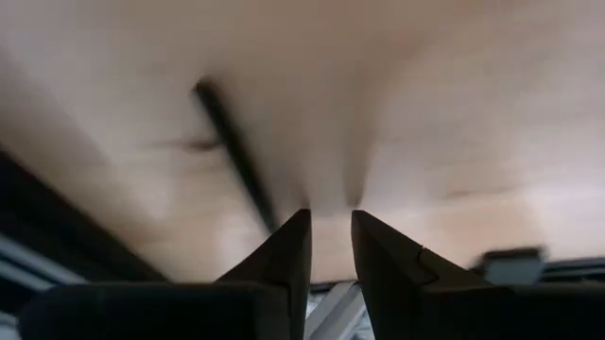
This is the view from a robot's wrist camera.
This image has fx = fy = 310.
what sideways move puts the gripper in line with the brush at (x=238, y=152)? Round it. Don't use digits.
left: three centimetres
Identify whether the end effector should move up or down in the wrist image to point at the brush at (x=238, y=152).
up
